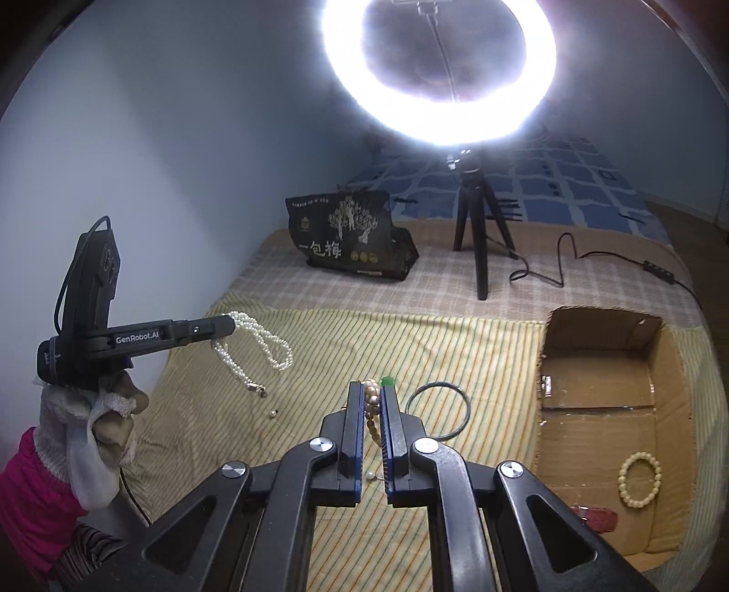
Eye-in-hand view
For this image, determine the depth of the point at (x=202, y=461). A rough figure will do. 31 cm
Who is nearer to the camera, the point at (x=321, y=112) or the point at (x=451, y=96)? the point at (x=451, y=96)
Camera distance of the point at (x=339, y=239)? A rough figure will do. 46 cm
